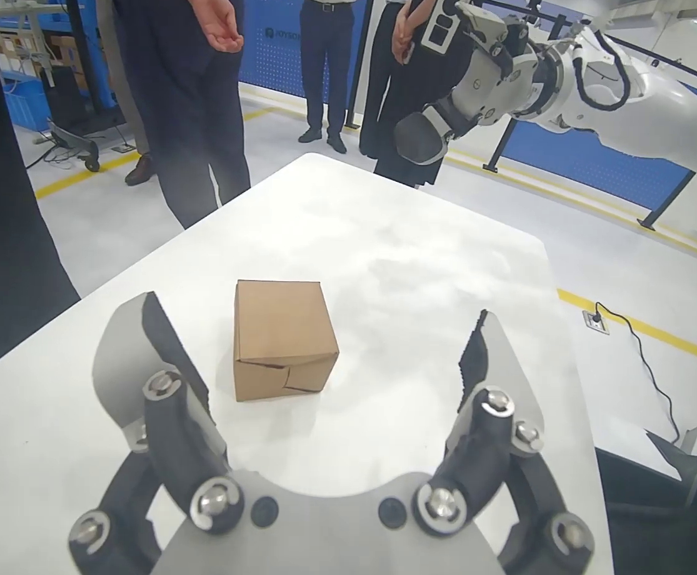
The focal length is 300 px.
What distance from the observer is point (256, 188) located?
1.872ft

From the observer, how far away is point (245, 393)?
260 mm

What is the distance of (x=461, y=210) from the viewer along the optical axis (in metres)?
0.697

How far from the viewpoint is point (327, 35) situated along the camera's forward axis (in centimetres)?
184.1

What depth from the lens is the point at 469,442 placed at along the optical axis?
2.85 inches

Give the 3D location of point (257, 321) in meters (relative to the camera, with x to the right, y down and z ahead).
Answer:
(-0.075, 0.028, 0.242)

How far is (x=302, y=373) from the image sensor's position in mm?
256

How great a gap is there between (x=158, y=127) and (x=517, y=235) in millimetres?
948

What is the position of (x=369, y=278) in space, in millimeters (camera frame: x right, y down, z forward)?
(31, -13, 452)

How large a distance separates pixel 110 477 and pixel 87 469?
0.020 meters

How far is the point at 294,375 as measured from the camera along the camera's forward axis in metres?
0.257

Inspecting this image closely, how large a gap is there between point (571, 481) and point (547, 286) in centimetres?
35.2

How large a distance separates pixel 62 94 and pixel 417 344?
2.481 m

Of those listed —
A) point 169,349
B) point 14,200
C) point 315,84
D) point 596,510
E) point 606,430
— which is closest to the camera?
point 169,349

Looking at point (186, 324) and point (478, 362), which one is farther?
point (186, 324)

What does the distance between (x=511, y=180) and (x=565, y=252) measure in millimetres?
1022

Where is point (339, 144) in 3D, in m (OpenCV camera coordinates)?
(-0.070, -1.140, 2.413)

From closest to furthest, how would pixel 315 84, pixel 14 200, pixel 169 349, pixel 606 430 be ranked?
1. pixel 169 349
2. pixel 14 200
3. pixel 606 430
4. pixel 315 84

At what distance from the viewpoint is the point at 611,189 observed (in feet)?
8.350

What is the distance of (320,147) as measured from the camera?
2.446 m

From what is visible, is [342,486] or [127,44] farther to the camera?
[127,44]

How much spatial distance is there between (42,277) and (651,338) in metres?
2.363

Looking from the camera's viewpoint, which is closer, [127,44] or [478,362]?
[478,362]
